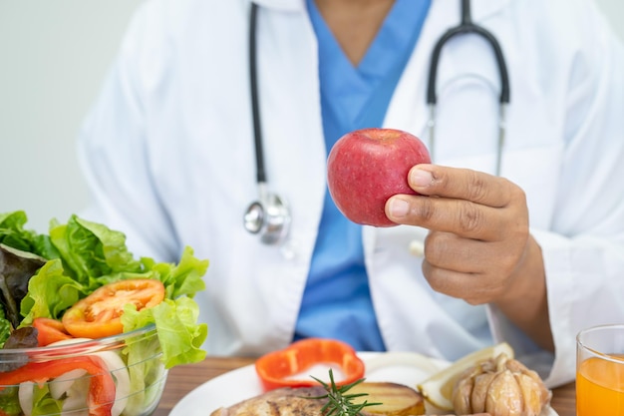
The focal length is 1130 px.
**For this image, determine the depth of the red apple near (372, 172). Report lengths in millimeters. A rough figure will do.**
719 mm

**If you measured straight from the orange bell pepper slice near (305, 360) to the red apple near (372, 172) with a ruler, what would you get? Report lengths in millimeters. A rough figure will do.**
207 mm

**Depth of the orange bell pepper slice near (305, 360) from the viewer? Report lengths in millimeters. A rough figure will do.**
865 mm

